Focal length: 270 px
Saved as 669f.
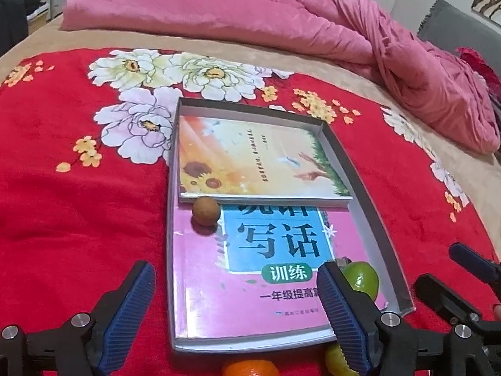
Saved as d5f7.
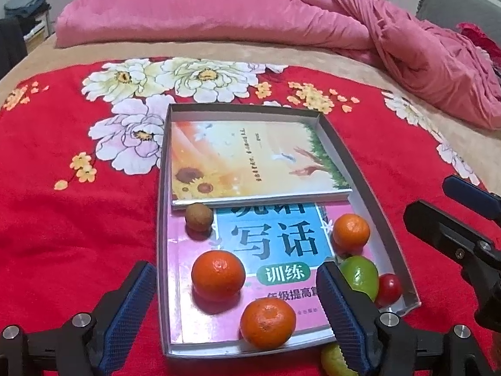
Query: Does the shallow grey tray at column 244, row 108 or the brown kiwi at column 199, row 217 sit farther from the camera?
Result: The shallow grey tray.
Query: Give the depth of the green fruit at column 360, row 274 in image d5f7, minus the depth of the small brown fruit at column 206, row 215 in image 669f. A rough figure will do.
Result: -4 cm.
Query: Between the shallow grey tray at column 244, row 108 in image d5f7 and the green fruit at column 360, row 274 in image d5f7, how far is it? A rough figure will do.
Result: 26 cm.
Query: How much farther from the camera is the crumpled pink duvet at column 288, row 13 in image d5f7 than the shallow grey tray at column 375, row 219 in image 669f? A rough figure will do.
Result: 33 cm.
